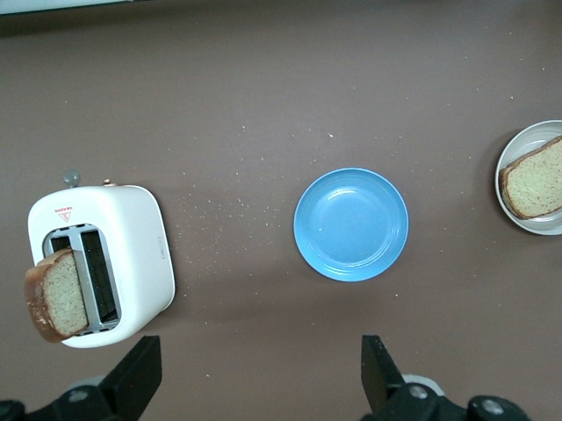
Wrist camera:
To center the toaster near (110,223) on the gripper's axis, what sideways and vertical motion is required? Answer in a sentence. Answer: To center the toaster on the tool axis, the gripper moves 0.223 metres left and 0.025 metres up.
Which direction and how far sideways to align the fingertips with the bread near (54,291)? Answer in a sentence. Answer: The lateral move that lines the hand up with the bread near (54,291) is 0.271 metres left.
In the approach direction, what's the distance between the fingertips and the bread near (54,291)? Answer in a sentence. Answer: The axial distance from the jaws to the bread near (54,291) is 0.243 metres.
